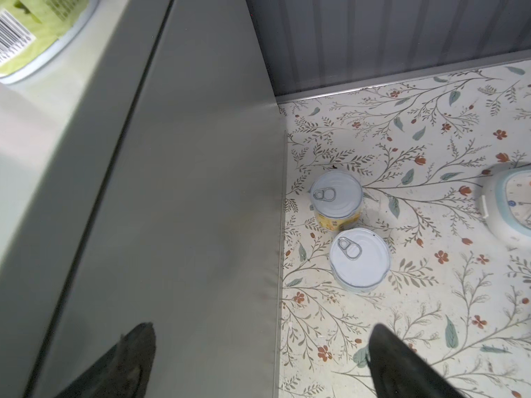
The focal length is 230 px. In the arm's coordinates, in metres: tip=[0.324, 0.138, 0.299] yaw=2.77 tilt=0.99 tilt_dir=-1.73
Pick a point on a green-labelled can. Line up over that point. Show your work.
Green-labelled can: at (8, 39)
Where the gripper would land: (320, 336)
Error right in the picture ≈ -0.093 m
Error up in the picture ≈ 0.112 m
Picture right, in the arm's axes = (cos(yaw), sin(yaw)) = (cos(2.77), sin(2.77)) = (-0.932, 0.363)
Picture up, in the arm's axes = (-sin(yaw), cos(yaw)) = (-0.363, -0.932)
Move = error right · picture right + error up · picture up = -0.093 · (-0.932, 0.363) + 0.112 · (-0.363, -0.932) = (0.046, -0.138) m
New position = tip + move = (0.324, 0.138) + (0.046, -0.138) = (0.370, 0.000) m
Distance to move = √(0.046² + (-0.138)²) = 0.145 m
Lined up before the move (within 0.02 m)? 0.145 ≥ 0.02, so no
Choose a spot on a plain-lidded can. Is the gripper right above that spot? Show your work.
Plain-lidded can: at (359, 258)
Where the gripper would land: (320, 336)
Error right in the picture ≈ 0.066 m
Error up in the picture ≈ 0.085 m
Picture right, in the arm's axes = (cos(yaw), sin(yaw)) = (cos(2.77), sin(2.77)) = (-0.932, 0.363)
Picture up, in the arm's axes = (-sin(yaw), cos(yaw)) = (-0.363, -0.932)
Move = error right · picture right + error up · picture up = 0.066 · (-0.932, 0.363) + 0.085 · (-0.363, -0.932) = (-0.092, -0.055) m
New position = tip + move = (0.324, 0.138) + (-0.092, -0.055) = (0.232, 0.083) m
Distance to move = √((-0.092)² + (-0.055)²) = 0.107 m
Lined up (within 0.02 m)? 0.107 ≥ 0.02, so no
